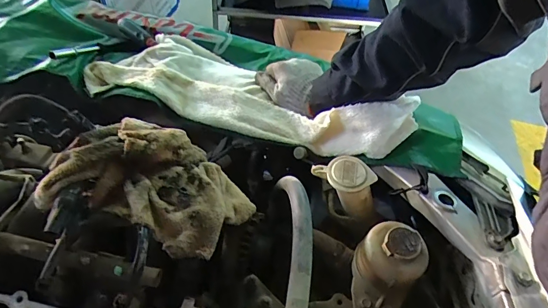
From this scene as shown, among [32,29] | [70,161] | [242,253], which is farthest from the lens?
[32,29]

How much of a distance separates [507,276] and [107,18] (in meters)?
0.839

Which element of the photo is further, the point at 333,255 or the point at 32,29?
the point at 32,29

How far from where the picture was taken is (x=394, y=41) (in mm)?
470

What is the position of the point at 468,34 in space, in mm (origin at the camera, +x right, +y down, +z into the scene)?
(196, -121, 385)

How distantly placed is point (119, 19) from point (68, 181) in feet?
1.666

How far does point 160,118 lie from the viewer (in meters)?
0.659

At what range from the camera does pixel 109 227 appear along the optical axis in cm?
42.5

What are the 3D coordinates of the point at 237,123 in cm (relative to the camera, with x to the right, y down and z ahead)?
(-5.9, -4.9, 61.6)

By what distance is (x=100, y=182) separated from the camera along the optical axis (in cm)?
42.0

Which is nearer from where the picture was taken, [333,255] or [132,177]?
[132,177]

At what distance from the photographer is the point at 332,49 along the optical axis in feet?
6.648

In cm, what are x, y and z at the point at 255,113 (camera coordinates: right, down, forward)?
(-3.1, -6.7, 63.8)

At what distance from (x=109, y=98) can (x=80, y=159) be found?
284 mm

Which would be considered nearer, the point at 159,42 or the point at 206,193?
the point at 206,193

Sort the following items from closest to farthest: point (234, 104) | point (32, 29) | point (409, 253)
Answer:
point (409, 253) → point (234, 104) → point (32, 29)

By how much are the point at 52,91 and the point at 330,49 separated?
5.203 feet

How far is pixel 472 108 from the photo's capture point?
198.6cm

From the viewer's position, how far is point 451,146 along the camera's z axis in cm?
56.7

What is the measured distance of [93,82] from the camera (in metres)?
0.678

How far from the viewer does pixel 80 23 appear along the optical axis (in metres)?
0.788

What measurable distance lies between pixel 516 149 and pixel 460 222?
1.922 meters

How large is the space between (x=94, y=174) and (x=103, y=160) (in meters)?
0.018
